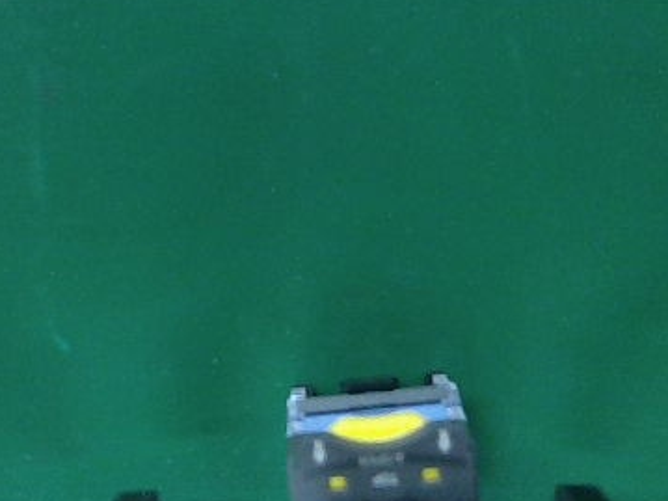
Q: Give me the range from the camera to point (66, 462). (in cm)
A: 16.1
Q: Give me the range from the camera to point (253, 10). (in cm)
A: 14.8
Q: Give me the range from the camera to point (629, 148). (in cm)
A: 15.4
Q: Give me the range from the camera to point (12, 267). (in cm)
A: 15.4
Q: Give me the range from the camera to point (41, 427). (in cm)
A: 16.0
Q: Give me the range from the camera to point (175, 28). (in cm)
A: 14.8
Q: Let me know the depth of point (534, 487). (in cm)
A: 16.5
